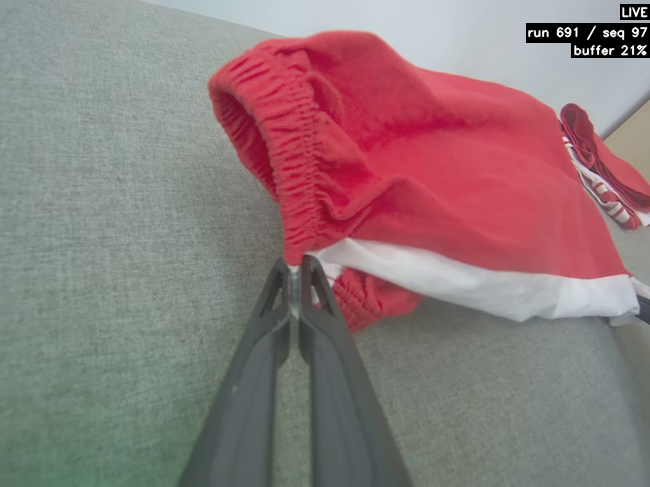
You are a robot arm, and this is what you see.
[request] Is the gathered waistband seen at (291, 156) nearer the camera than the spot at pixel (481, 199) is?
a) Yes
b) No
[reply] a) Yes
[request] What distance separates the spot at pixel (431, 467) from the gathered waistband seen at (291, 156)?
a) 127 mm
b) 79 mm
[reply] a) 127 mm
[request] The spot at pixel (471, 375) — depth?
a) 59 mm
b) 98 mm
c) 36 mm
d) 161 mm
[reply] d) 161 mm
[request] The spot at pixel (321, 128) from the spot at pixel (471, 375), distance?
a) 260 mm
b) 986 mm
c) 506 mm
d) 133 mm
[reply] d) 133 mm
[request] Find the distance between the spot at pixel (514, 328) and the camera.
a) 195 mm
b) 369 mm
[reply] a) 195 mm
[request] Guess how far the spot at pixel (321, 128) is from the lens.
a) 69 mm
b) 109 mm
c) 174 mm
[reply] b) 109 mm
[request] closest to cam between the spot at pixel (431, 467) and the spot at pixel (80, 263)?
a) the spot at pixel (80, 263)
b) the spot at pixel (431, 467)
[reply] a) the spot at pixel (80, 263)
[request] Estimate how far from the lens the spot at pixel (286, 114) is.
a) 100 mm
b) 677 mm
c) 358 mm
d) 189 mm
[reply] a) 100 mm
